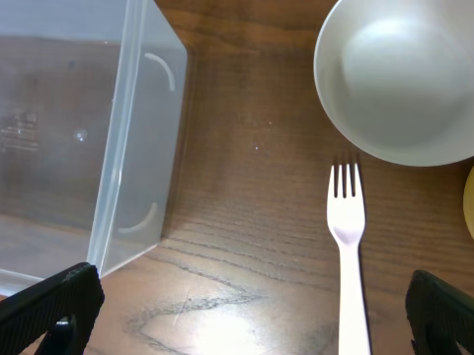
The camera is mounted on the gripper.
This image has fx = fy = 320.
(1) How much does the wrist need to advance for the fingertips to be even with the white fork?
Solution: 125 millimetres
(2) How much does the wrist need to advance for the fingertips to be even with the white bowl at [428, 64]?
Solution: 162 millimetres
(3) How much does the wrist need to advance for the fingertips to be even with the container at [59, 97]?
Solution: 200 millimetres
(4) pointing line of jaws within 50 millimetres of the white fork
Solution: no
(5) Which way is the white bowl from the fingertips, left or right, and how far?
Solution: 123 millimetres to the right
(6) which way to nudge the arm for the container at [59, 97], left or right
Solution: left
